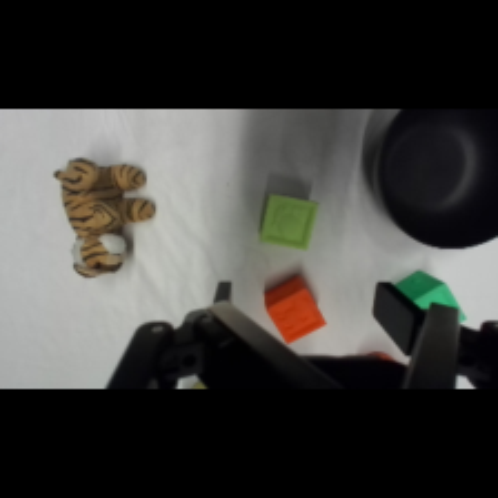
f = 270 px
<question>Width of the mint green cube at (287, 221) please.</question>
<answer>roughly 0.052 m</answer>
